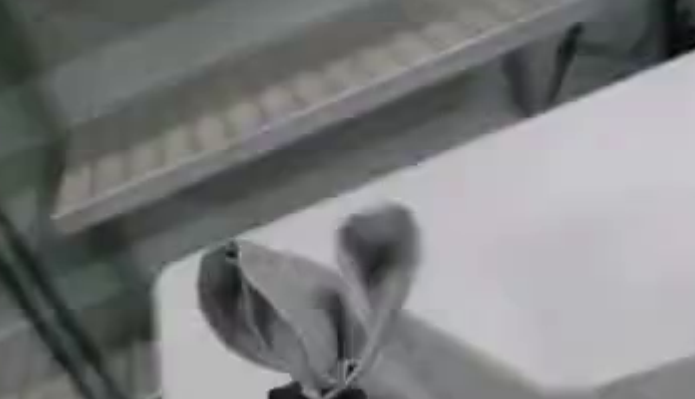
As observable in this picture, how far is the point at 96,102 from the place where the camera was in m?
1.259

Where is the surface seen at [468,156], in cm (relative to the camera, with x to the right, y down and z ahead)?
(11.4, -4.1, 65.7)

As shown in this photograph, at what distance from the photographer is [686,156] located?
22.30 inches

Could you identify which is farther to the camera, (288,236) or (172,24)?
(172,24)

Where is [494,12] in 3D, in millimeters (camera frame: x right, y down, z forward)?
(235, -304, 1128)

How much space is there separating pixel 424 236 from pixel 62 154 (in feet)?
2.784

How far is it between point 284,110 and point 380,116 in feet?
1.313

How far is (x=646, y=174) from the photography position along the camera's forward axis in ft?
1.837

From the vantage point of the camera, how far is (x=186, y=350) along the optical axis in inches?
20.73

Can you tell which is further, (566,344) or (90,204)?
(90,204)

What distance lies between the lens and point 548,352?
1.429ft

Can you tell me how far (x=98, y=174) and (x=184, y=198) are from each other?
319 millimetres

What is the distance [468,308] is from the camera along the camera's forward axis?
48.7cm

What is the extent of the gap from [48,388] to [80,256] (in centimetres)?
32.3

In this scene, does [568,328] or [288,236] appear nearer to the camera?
[568,328]

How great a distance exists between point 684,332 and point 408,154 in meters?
1.056

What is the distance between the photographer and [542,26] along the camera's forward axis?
1067 mm

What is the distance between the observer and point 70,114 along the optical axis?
4.100ft

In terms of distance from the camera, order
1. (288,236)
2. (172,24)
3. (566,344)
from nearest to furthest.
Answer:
1. (566,344)
2. (288,236)
3. (172,24)

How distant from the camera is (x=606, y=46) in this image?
4.827 feet

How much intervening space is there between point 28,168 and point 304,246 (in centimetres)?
64.7

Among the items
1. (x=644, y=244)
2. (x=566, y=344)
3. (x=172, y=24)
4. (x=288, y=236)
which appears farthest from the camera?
(x=172, y=24)

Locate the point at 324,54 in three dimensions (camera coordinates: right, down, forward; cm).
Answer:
(-4.5, -25.7, 119.5)
